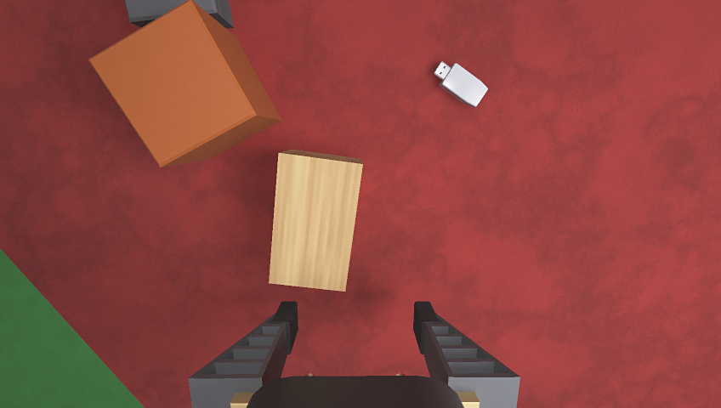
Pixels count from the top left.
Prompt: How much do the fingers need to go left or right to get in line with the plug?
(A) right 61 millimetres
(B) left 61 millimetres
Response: (A) right 61 millimetres

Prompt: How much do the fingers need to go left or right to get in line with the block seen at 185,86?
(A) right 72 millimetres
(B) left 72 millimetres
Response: (B) left 72 millimetres

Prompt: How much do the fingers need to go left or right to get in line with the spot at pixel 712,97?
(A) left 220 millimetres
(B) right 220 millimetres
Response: (B) right 220 millimetres

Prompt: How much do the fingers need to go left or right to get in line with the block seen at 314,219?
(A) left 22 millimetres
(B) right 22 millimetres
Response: (A) left 22 millimetres

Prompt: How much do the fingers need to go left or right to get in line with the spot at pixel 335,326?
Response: Left 15 millimetres

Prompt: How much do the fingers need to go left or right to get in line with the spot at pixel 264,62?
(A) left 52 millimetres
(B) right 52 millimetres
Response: (A) left 52 millimetres

